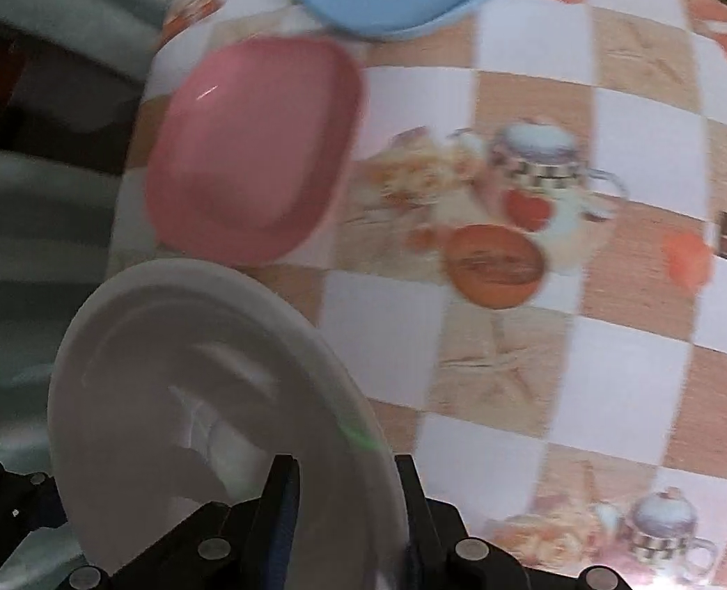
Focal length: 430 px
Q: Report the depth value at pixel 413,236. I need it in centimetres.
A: I'd estimate 22.1 cm.
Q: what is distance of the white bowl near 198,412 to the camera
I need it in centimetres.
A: The camera is 15.4 cm from the white bowl near 198,412.
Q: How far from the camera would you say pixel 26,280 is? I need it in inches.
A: Looks like 18.8 in.
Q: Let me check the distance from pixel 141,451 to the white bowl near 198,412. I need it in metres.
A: About 0.031 m.
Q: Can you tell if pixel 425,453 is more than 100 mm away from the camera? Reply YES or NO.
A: YES
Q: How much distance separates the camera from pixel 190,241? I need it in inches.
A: About 9.7 in.
